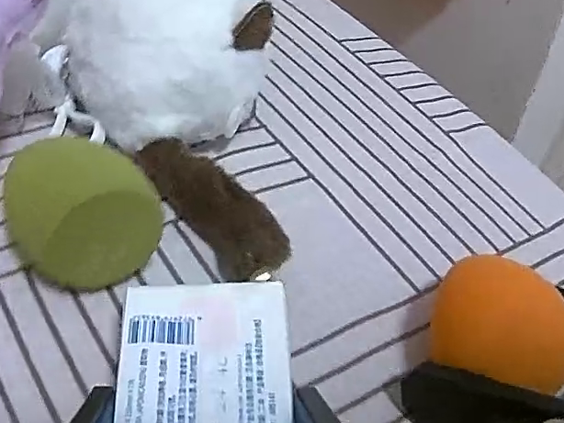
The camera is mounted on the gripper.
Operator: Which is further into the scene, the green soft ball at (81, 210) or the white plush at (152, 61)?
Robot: The white plush.
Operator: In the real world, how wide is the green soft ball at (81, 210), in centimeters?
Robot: Approx. 4.4 centimeters.
